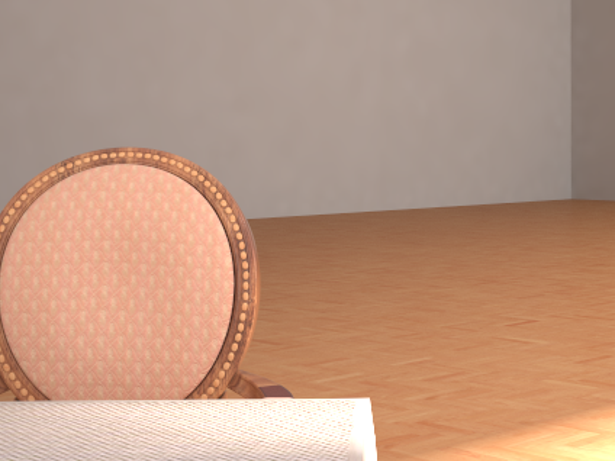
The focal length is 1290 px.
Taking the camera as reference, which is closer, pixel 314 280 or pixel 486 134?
pixel 314 280

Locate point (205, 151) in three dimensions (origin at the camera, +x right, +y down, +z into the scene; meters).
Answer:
(-1.12, -0.88, 14.43)

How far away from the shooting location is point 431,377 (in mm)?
5042

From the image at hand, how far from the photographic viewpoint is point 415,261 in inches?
380

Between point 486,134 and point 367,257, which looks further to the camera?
point 486,134

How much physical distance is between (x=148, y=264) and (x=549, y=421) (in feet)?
8.83

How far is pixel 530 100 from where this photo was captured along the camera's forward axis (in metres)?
18.0

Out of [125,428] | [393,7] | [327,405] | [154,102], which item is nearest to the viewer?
[125,428]

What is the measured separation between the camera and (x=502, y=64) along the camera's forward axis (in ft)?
57.8

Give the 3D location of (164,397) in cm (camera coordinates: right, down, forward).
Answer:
(-19, 23, 181)

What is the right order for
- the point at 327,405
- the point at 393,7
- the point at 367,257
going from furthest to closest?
the point at 393,7 > the point at 367,257 > the point at 327,405

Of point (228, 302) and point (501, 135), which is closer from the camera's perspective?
point (228, 302)

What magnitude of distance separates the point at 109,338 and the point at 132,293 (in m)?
0.07

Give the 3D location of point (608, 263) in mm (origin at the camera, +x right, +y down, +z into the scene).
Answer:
(2217, 244, 9347)

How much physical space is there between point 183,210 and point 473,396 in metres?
3.02

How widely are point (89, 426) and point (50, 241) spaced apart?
634mm

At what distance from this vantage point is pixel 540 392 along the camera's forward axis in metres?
4.71

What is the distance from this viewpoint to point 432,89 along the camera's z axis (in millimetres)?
16740

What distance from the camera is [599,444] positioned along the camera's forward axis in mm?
3901

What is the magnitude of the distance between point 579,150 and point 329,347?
1346 cm

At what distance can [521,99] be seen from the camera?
58.8ft

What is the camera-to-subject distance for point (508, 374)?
16.6 ft

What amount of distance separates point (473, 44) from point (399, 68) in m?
1.46
